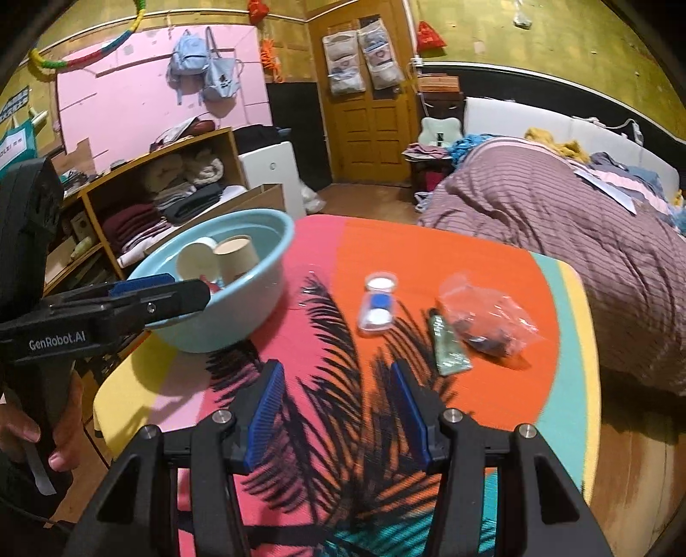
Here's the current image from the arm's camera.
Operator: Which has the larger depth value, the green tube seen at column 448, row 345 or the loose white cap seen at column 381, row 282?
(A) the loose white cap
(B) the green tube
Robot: A
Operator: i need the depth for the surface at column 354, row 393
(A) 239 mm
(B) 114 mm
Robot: A
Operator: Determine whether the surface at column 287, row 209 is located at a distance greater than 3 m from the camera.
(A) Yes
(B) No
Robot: B
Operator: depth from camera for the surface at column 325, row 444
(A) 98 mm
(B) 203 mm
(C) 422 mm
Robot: B
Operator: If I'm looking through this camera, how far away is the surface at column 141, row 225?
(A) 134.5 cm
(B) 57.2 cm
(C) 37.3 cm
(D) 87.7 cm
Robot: D
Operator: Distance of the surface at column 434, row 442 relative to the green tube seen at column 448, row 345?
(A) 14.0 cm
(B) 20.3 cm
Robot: B
